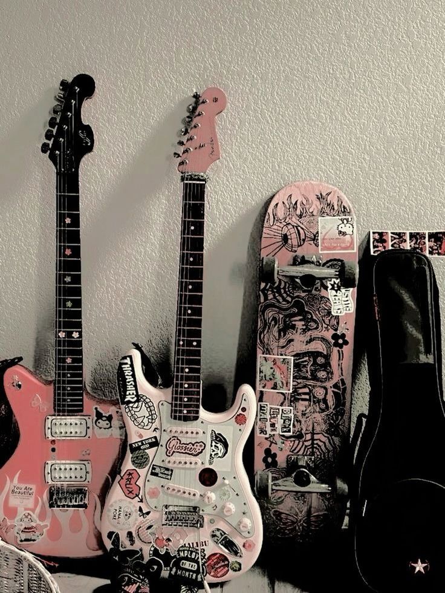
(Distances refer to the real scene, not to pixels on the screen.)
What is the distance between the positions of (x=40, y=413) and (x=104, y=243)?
513 mm

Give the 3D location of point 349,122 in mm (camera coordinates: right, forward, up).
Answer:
(357, 1440, 489)

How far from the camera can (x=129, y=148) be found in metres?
1.48

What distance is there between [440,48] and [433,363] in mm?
858

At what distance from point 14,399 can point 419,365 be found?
108 centimetres

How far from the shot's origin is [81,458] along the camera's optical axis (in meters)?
1.42

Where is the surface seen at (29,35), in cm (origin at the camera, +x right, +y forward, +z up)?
(-55, 147, 75)

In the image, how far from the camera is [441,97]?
56.1 inches

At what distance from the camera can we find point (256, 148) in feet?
4.79

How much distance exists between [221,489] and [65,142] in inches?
40.0

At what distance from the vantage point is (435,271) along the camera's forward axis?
148cm

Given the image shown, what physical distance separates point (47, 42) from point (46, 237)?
0.56 meters

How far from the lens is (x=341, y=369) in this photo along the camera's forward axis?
1.42m

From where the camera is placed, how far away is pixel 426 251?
147 centimetres

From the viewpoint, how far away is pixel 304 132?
145cm

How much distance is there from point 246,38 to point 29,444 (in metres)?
1.27

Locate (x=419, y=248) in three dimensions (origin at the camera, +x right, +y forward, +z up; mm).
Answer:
(563, 1464, 138)

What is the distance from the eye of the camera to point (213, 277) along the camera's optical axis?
1.51 metres
